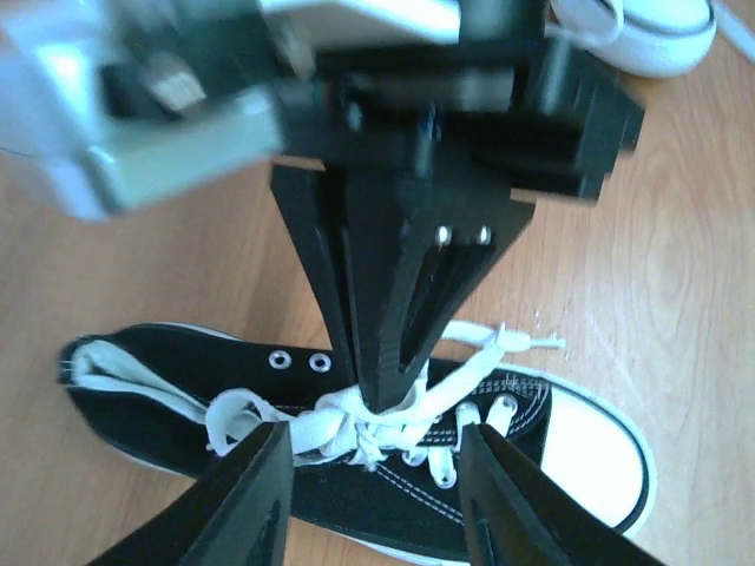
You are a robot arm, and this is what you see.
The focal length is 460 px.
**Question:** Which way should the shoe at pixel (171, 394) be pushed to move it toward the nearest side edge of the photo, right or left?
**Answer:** left

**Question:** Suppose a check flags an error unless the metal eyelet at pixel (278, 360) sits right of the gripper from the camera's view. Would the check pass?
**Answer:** no

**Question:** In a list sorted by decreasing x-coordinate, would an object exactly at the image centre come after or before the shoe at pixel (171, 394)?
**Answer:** before

